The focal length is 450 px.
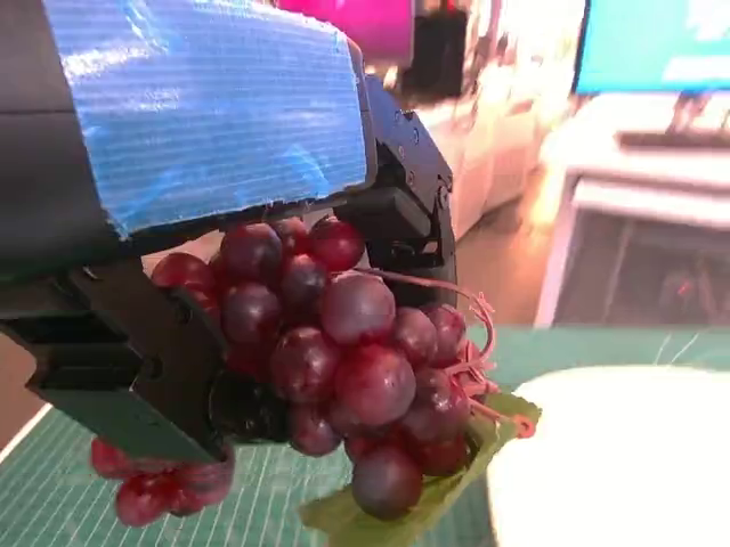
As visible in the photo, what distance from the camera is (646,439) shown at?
0.963ft

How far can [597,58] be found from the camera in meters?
1.085

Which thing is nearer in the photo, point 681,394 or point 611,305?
point 681,394

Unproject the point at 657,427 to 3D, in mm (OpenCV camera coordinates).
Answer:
(195, 101, 294)

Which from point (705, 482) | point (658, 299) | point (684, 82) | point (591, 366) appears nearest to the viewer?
point (705, 482)

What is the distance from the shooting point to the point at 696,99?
3.745 ft

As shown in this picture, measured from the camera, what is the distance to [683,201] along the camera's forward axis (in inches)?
41.78

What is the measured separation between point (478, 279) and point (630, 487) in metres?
1.810

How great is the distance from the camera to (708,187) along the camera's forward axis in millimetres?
1011

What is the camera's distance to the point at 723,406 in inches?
11.19

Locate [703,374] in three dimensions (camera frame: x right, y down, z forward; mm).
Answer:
(221, 64, 288)

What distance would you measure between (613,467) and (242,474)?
0.232 meters

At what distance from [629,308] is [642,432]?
4.516 ft

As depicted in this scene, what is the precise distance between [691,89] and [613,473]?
3.705 feet

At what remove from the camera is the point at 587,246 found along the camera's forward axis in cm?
144.6

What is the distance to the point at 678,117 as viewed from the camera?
117.7 cm

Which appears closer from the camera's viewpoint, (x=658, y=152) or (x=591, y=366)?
(x=591, y=366)
